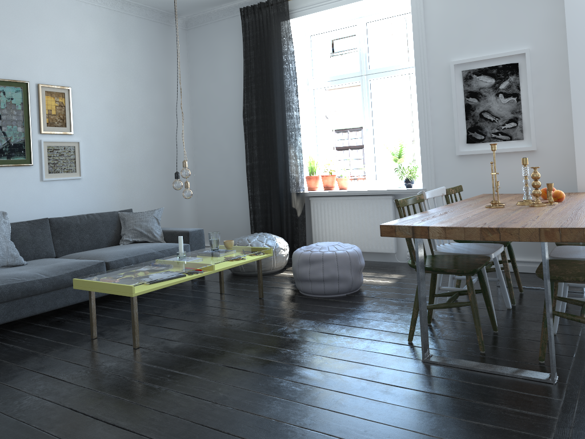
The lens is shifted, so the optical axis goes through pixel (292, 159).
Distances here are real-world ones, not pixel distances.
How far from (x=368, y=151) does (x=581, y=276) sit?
11.5 ft

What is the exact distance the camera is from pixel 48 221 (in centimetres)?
463

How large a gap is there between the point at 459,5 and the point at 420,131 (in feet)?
4.05

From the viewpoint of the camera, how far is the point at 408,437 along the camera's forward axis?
1.89 meters

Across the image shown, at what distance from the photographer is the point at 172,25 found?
652 cm

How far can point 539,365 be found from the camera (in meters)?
2.47

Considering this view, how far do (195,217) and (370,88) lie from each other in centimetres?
284

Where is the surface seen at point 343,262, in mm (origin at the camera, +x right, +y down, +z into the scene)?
(402, 820, 4002)

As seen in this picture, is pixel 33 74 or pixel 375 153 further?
pixel 375 153

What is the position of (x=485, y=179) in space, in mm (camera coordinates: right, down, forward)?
(1782, 187, 4635)

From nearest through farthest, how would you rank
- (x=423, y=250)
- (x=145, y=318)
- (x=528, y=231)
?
(x=528, y=231), (x=423, y=250), (x=145, y=318)

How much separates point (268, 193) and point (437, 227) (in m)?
3.55

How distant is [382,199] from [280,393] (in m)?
3.14

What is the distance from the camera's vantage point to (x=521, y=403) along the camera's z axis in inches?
82.6

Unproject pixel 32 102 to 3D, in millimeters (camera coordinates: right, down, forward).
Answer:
(-2549, -558, 4939)

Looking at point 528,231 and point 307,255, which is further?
point 307,255

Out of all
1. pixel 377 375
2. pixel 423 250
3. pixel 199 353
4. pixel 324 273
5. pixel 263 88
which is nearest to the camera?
pixel 377 375

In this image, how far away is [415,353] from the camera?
8.92 feet

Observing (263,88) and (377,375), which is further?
(263,88)

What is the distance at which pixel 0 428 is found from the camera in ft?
7.03

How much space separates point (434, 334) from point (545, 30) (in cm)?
287

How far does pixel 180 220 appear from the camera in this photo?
6443 mm

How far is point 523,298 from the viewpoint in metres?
3.66
